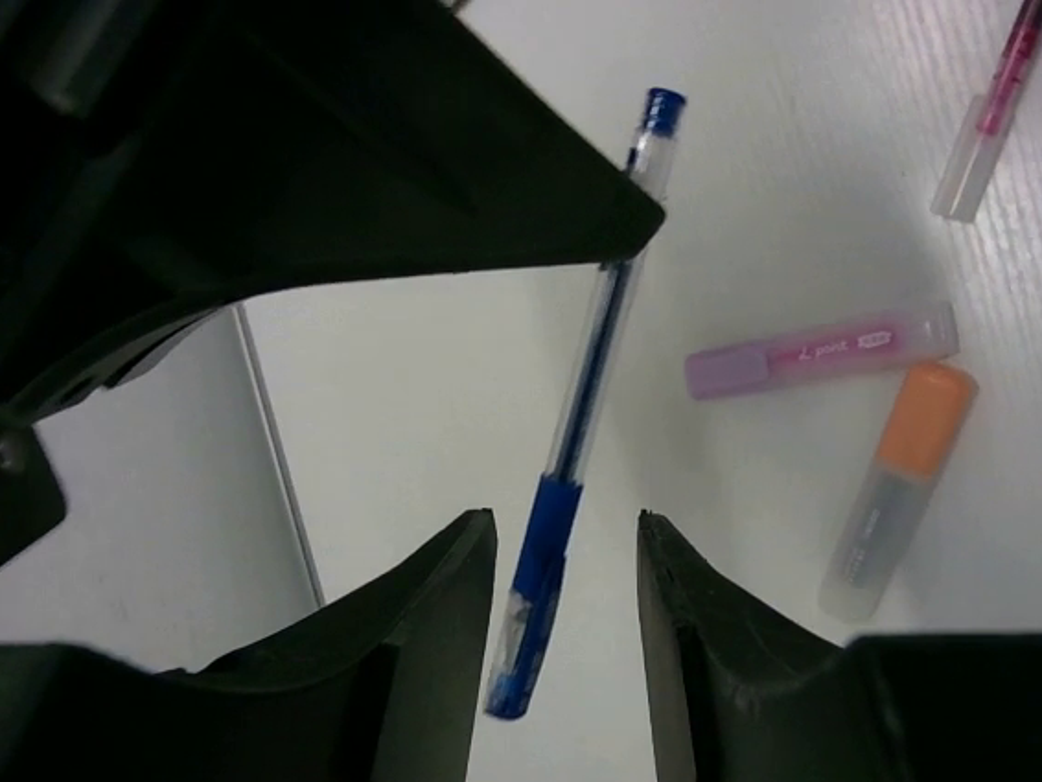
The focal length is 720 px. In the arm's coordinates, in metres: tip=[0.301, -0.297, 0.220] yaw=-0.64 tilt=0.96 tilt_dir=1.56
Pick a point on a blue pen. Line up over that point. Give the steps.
Blue pen: at (534, 597)
Going straight down, the gripper lands at: (879, 430)
Offset right in the image ≈ -0.014 m
Offset up in the image ≈ -0.019 m
Image right, in the arm's axes = (cos(yaw), sin(yaw)) = (cos(-0.64), sin(-0.64)) = (0.802, -0.597)
Image up, in the arm's axes = (-sin(yaw), cos(yaw)) = (0.597, 0.802)
Move = offset right × image right + offset up × image up = -0.014 × (0.802, -0.597) + (-0.019) × (0.597, 0.802) = (-0.023, -0.007) m
Goal = tip + move = (0.301, -0.297) + (-0.023, -0.007) = (0.278, -0.304) m
Length of the move = √((-0.023)² + (-0.007)²) = 0.024 m
Lined up already (within 0.02 m)? 0.024 ≥ 0.02, so no
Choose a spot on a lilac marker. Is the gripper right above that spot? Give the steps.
Lilac marker: at (893, 339)
Going straight down, the gripper lands at: (879, 430)
Offset right in the image ≈ 0.004 m
Offset up in the image ≈ 0.037 m
Image right, in the arm's axes = (cos(yaw), sin(yaw)) = (cos(-0.64), sin(-0.64)) = (0.802, -0.597)
Image up, in the arm's axes = (-sin(yaw), cos(yaw)) = (0.597, 0.802)
Move = offset right × image right + offset up × image up = 0.004 × (0.802, -0.597) + 0.037 × (0.597, 0.802) = (0.025, 0.027) m
Goal = tip + move = (0.301, -0.297) + (0.025, 0.027) = (0.326, -0.270) m
Length of the move = √(0.025² + 0.027²) = 0.037 m
Lined up (within 0.02 m)? 0.037 ≥ 0.02, so no
